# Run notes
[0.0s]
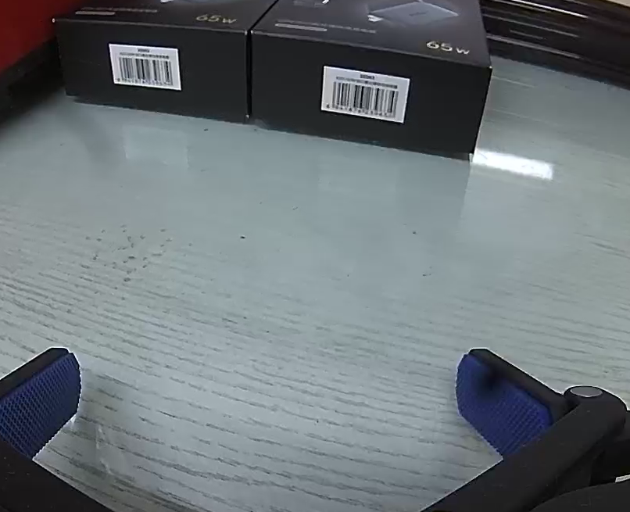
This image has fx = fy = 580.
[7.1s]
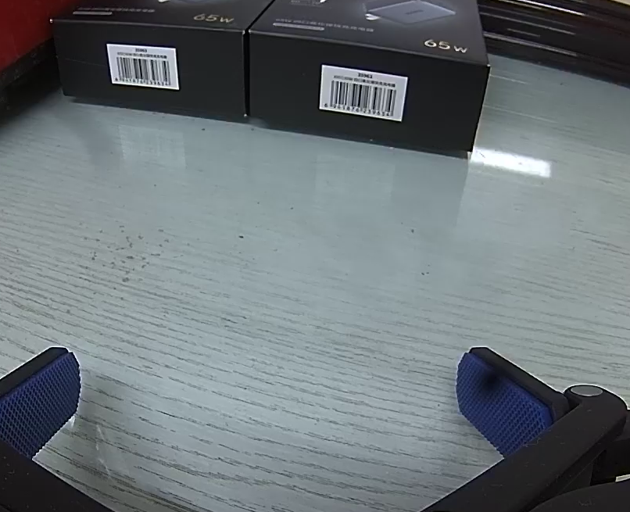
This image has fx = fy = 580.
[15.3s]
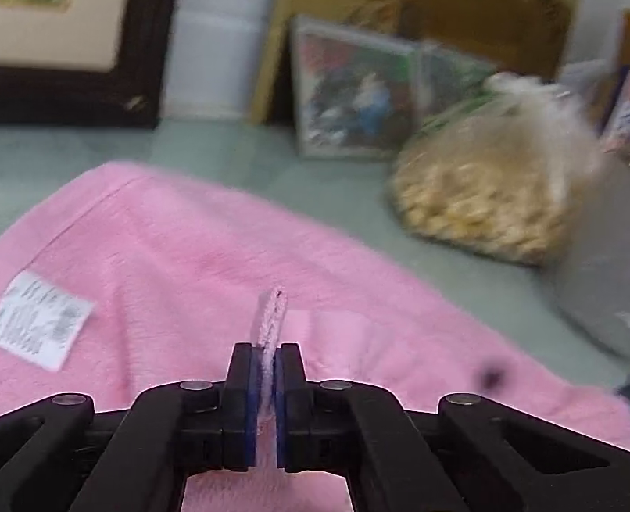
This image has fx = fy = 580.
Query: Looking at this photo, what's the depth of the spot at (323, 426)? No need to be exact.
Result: ~10 centimetres
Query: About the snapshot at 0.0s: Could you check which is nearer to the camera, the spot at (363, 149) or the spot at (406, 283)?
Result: The spot at (406, 283)
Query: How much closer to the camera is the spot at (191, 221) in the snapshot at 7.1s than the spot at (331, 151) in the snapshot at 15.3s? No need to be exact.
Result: 36 centimetres
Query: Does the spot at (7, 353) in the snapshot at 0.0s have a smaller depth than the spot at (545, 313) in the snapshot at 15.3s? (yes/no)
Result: Yes
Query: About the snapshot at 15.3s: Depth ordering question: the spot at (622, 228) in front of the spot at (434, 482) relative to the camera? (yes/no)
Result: No
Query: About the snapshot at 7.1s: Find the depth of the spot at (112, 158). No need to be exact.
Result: ~24 centimetres
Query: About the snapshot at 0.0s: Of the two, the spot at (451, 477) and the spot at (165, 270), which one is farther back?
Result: The spot at (165, 270)
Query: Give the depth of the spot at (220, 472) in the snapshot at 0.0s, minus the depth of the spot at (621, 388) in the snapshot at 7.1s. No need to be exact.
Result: -2 centimetres
